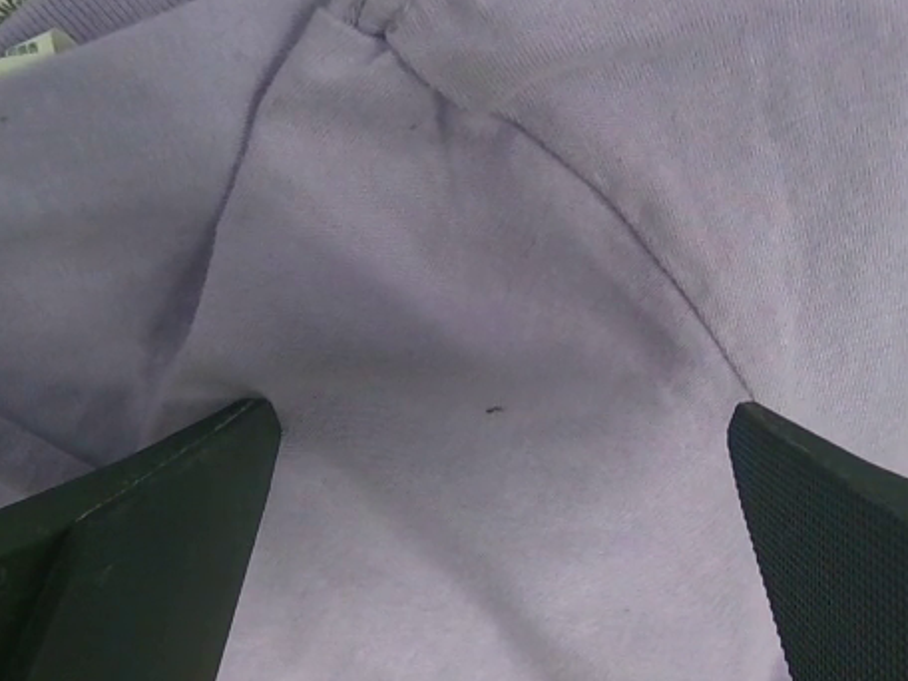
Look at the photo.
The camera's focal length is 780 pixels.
The fabric at column 532, row 168: nearer than 0.9 inches to the end effector's fingertips?
a) No
b) Yes
a
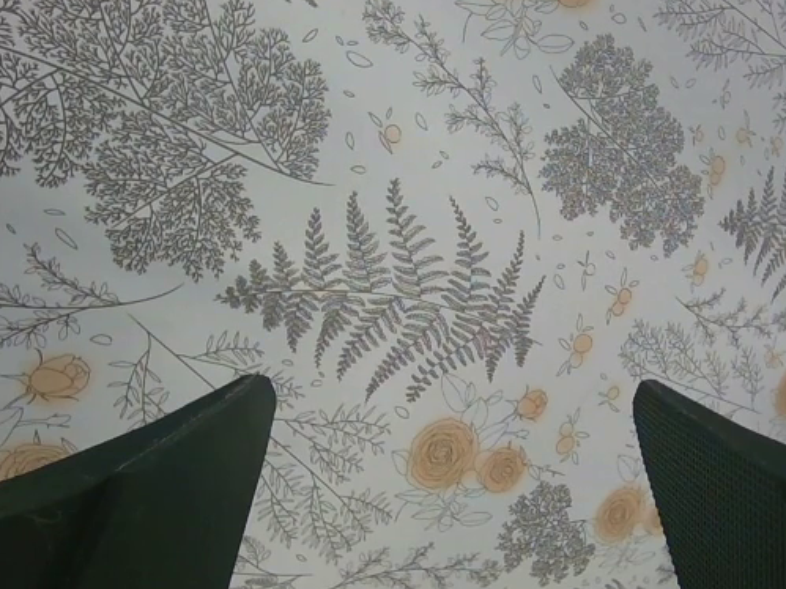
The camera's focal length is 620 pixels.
The fabric at column 460, row 186: nearer than 3.3 inches to the end effector's fingertips?
a) No
b) Yes
a
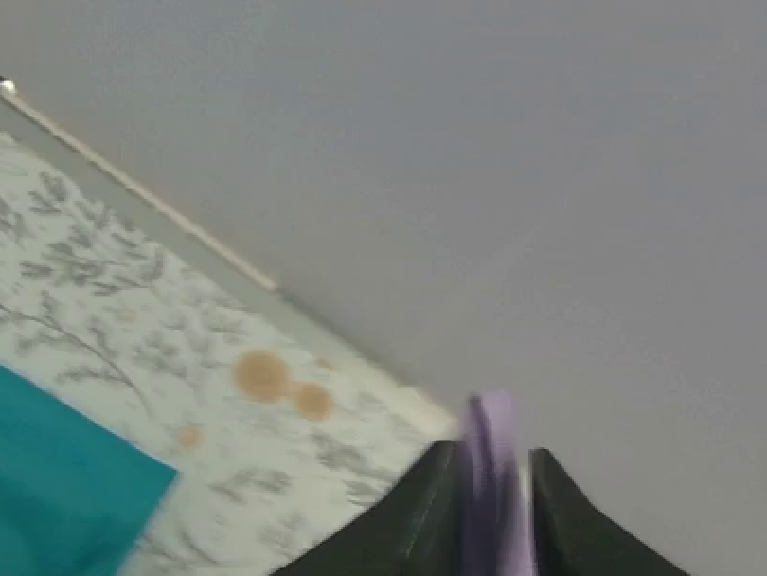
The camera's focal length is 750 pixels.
The fabric at column 21, row 489: nearer than 20 inches to the end effector's fingertips?
a) No
b) Yes
b
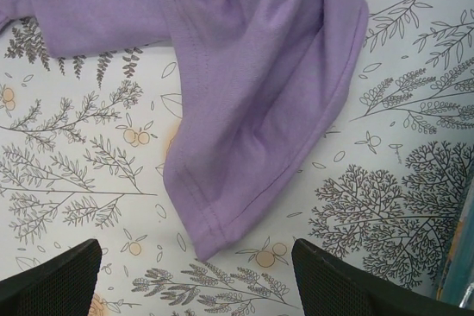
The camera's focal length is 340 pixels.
The fabric at column 265, row 34: nearer than 6 inches to the end effector's fingertips?
a) No
b) Yes
b
